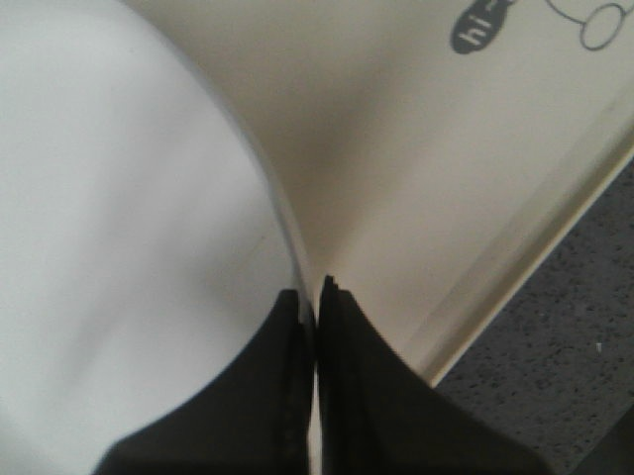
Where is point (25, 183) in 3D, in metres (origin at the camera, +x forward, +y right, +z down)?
(0.175, -0.105, -0.011)

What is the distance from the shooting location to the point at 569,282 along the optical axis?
0.209 m

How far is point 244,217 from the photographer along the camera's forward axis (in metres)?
0.166

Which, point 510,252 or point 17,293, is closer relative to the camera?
point 17,293

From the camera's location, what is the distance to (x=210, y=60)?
0.227 meters

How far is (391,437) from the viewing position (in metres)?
0.061

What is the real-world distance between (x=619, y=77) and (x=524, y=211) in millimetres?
67

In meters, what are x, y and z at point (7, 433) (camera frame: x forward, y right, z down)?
(0.192, -0.122, 0.086)

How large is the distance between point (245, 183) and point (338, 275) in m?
0.077

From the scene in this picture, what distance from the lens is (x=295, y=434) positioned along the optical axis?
7.4 cm

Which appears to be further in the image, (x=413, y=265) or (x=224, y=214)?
(x=413, y=265)

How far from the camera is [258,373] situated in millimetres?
80

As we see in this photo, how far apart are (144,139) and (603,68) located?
187mm

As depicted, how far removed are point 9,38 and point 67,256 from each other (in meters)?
0.077

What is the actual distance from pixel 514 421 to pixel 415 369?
4.6 centimetres

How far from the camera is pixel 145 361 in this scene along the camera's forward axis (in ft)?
0.590

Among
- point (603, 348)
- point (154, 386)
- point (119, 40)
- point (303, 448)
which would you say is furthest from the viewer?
point (603, 348)

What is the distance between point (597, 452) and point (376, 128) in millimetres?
168

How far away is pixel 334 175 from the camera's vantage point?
22.0cm

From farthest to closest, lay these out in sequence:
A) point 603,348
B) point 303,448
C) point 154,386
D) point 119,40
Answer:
point 603,348
point 154,386
point 119,40
point 303,448

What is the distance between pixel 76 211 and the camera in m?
0.175

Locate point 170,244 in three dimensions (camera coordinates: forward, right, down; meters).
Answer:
(0.173, -0.052, 0.010)

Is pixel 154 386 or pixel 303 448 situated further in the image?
pixel 154 386
